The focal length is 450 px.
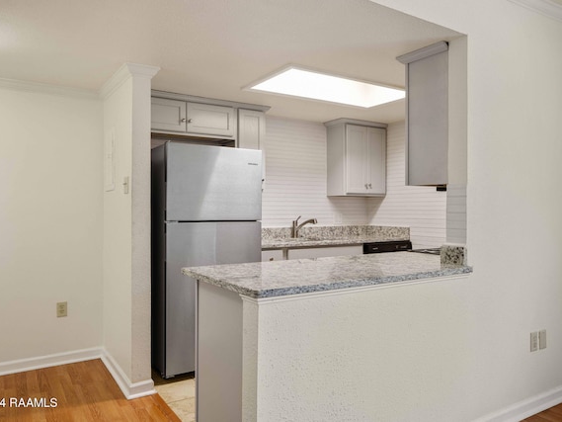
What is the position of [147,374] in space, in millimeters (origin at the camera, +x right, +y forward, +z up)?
(-918, 3089, -1123)

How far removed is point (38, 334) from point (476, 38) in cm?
371

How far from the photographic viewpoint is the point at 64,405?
286cm

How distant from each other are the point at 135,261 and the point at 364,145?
116 inches

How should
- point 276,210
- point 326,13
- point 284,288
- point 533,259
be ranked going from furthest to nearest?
point 276,210 > point 533,259 > point 326,13 > point 284,288

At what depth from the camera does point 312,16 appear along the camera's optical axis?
2249mm

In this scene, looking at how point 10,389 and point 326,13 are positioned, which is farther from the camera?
point 10,389

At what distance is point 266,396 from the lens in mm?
1661

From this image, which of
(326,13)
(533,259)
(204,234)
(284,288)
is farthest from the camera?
(204,234)

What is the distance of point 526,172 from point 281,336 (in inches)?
74.5

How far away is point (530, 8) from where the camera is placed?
8.71 ft

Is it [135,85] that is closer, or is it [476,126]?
[476,126]

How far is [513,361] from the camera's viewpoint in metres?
2.58

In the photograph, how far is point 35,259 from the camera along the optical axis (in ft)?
11.6

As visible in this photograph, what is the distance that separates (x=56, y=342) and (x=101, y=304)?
1.40ft

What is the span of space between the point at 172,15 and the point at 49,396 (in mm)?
2533

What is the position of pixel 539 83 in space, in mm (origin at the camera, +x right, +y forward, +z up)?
(1583, 2719, 779)

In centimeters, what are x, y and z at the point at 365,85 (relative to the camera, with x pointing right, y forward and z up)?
(81, 425, 119)

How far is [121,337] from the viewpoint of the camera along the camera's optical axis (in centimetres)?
329

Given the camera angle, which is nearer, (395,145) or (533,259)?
(533,259)

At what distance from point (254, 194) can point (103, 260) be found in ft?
4.64

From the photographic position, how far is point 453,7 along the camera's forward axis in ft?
7.63

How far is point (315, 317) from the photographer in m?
1.79
